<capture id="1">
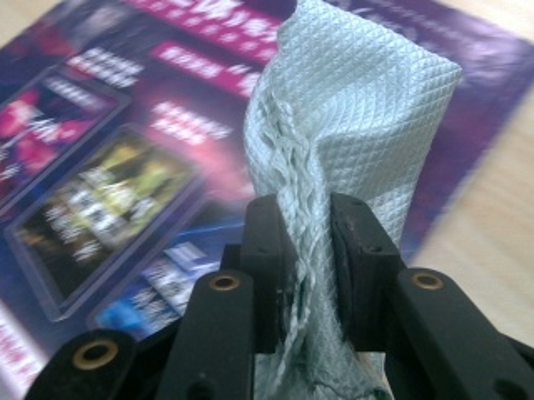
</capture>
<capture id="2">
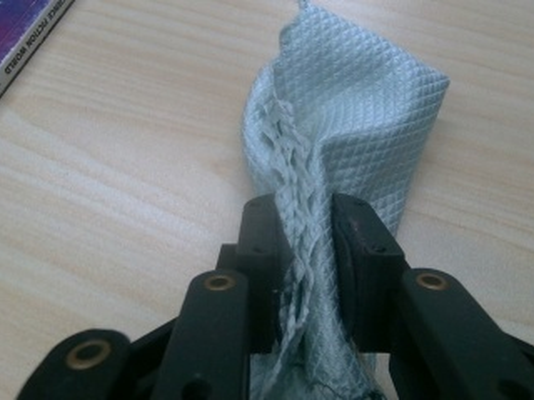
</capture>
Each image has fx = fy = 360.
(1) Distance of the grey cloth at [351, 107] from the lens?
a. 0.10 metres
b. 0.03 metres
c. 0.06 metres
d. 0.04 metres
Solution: a
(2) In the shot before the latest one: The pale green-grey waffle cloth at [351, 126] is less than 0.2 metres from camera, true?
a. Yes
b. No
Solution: a
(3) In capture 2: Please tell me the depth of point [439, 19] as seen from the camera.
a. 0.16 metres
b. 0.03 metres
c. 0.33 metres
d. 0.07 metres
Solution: a
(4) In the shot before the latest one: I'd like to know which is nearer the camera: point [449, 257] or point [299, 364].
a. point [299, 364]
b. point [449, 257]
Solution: a
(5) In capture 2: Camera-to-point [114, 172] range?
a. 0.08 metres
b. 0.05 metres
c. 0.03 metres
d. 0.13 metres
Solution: d
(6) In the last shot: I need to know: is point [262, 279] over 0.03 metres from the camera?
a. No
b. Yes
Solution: b
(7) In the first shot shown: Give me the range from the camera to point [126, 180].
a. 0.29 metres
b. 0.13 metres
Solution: b
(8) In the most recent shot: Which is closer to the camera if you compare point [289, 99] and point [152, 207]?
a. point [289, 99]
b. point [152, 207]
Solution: a
